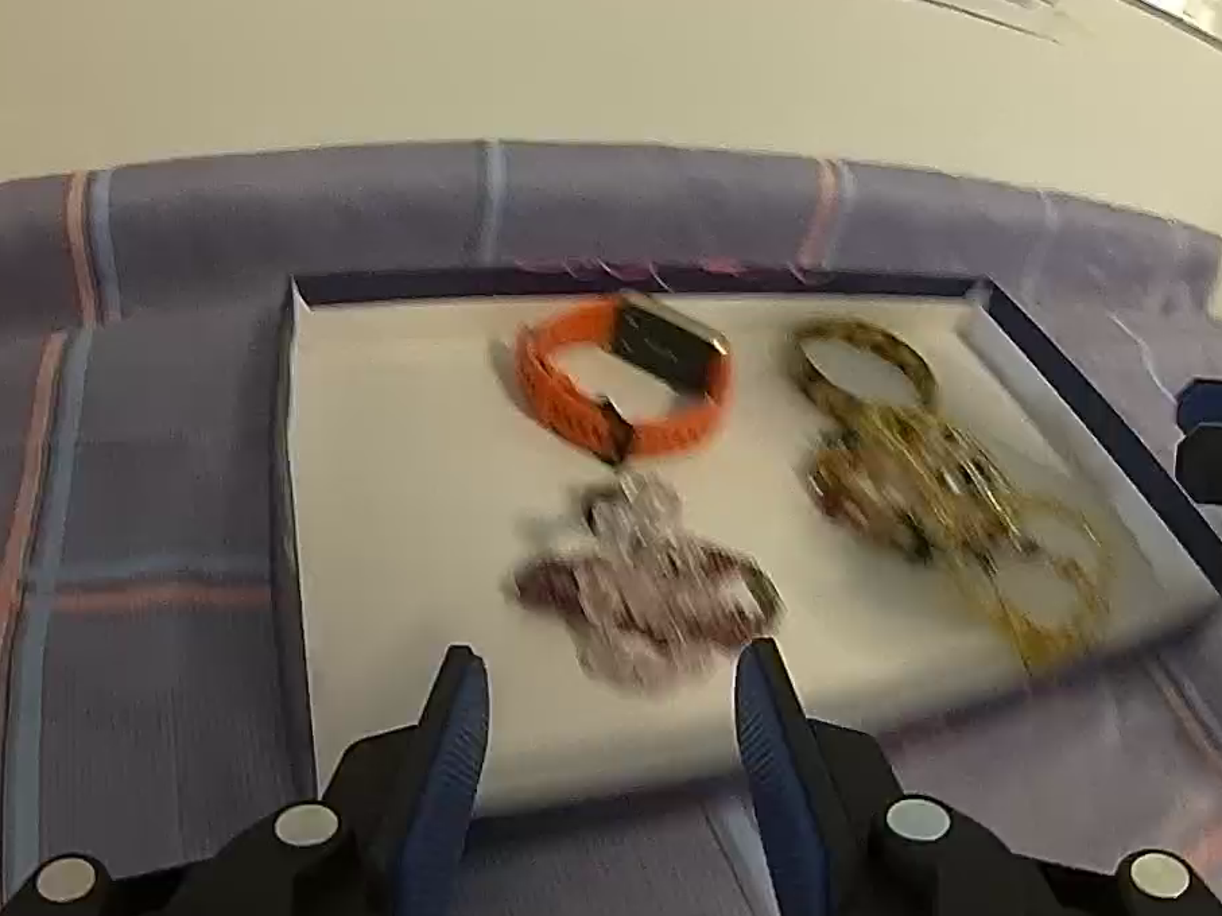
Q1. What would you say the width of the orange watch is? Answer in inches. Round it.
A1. 3in

